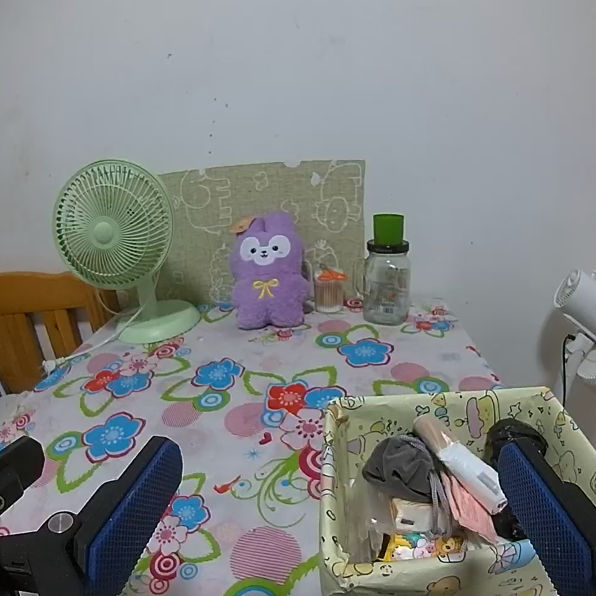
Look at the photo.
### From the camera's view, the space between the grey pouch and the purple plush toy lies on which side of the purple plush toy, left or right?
right

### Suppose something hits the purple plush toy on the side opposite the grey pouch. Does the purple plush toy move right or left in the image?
right

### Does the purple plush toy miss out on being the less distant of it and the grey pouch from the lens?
yes

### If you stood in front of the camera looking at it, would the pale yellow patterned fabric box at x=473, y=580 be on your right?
no

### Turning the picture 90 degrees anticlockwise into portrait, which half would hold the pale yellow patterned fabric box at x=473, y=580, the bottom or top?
top

